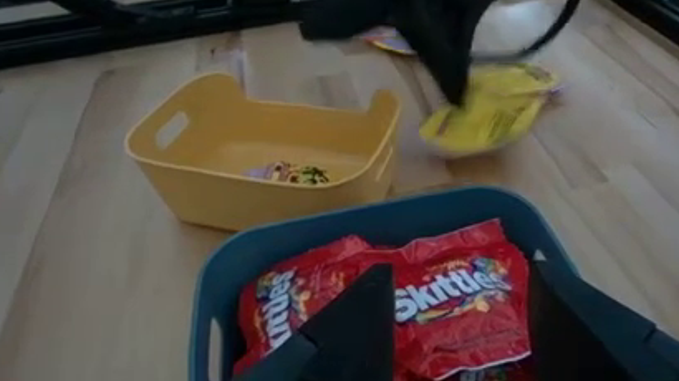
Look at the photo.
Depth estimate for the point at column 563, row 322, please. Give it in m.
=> Somewhere near 0.078 m.
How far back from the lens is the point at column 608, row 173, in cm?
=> Estimated at 34.1 cm.
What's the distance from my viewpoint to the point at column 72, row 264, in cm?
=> 34.4 cm.
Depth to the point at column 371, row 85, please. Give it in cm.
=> The point at column 371, row 85 sits about 46.4 cm away.
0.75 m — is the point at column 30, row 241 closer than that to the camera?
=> Yes.
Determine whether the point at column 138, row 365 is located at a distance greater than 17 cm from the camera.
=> Yes.
